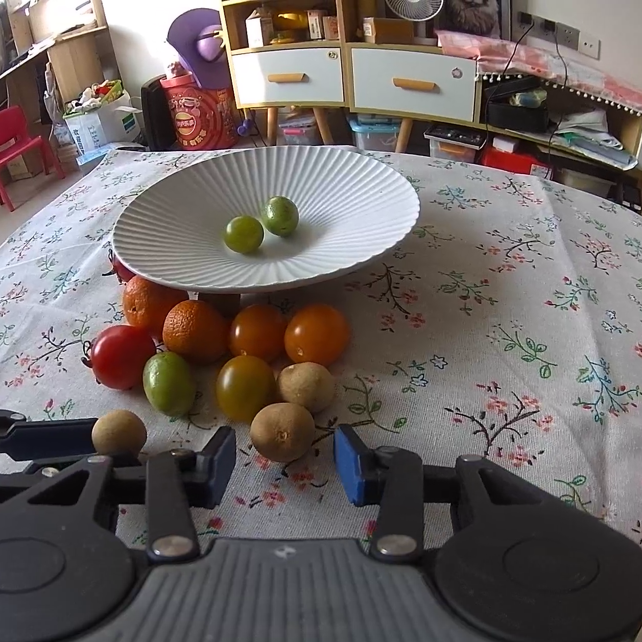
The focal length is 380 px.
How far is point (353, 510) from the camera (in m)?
0.14
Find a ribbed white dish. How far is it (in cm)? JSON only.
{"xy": [185, 215], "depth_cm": 27.8}
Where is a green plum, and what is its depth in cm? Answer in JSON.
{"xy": [168, 383], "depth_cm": 17.9}
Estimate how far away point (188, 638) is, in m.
0.04
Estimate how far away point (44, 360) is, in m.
0.23
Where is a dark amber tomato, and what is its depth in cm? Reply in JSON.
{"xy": [244, 386], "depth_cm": 17.1}
